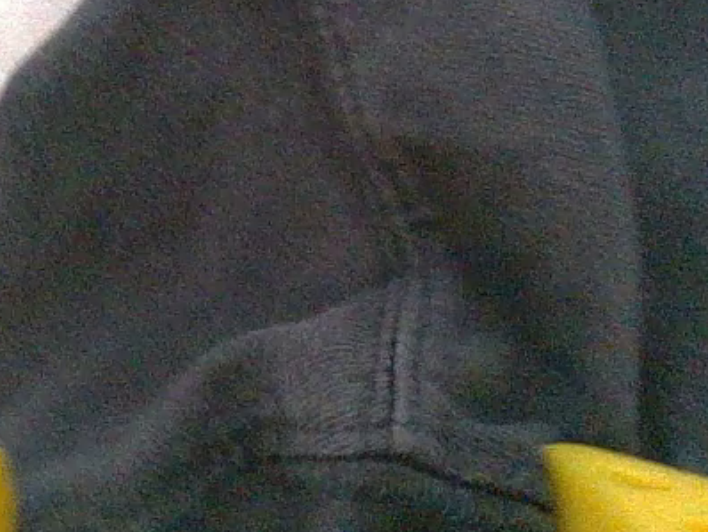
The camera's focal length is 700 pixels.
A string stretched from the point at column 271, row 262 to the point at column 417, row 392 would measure 34 mm.
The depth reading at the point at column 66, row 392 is 110 mm.
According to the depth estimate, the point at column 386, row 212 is 100 mm from the camera.
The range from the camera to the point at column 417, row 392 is 89 mm.
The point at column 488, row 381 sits 95 mm from the camera.
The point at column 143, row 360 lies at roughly 111 mm from the camera.
